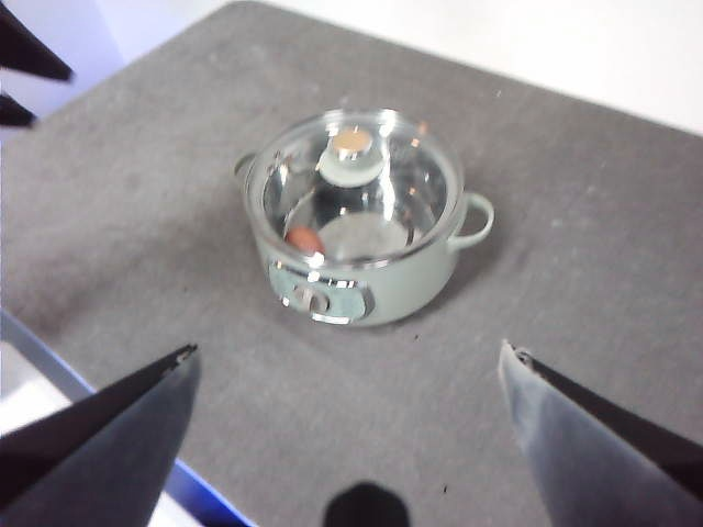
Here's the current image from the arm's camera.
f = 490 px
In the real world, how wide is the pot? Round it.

0.24 m

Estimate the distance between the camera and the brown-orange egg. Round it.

0.56 m

